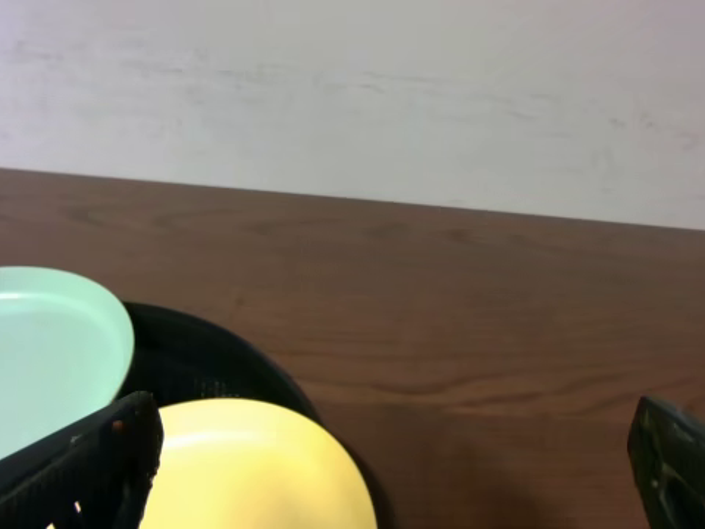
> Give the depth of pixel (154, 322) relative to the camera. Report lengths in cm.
36.7 cm
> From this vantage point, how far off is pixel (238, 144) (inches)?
23.6 in
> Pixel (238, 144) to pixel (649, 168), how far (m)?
0.521 m
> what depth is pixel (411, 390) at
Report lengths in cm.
34.0 cm
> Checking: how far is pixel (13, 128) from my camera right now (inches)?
24.0 in
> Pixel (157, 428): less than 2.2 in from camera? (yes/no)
No
